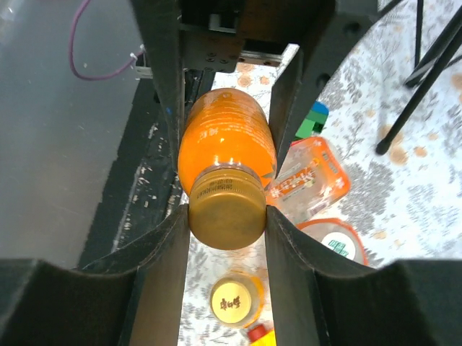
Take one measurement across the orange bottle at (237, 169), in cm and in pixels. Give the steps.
True size ~ 5.7 cm
Endpoints: (178, 169), (275, 169)
Size in the image = 275 - 178 = 97 px
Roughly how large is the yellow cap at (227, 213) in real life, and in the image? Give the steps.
True size ~ 4.1 cm
Endpoints: (227, 169), (227, 249)
Size in the image = 249 - 169 = 80 px
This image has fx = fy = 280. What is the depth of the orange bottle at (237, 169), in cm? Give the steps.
Depth = focal length * true size / size in the image = 280 * 5.7 / 97 = 16.5 cm
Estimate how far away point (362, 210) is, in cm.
44.9
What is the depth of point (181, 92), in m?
0.167
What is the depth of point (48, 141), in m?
0.547
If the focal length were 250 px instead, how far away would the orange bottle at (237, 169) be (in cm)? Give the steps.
Depth = focal length * true size / size in the image = 250 * 5.7 / 97 = 14.7 cm
